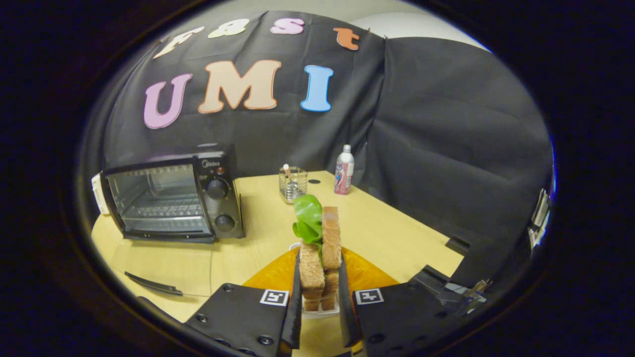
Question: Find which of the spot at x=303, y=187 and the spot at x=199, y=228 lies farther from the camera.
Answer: The spot at x=303, y=187 is deeper.

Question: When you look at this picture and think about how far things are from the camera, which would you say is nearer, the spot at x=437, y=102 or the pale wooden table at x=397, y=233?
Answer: It looks like the pale wooden table at x=397, y=233 is nearer.

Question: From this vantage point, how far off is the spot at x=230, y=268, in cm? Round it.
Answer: The camera is 21 centimetres from the spot at x=230, y=268.

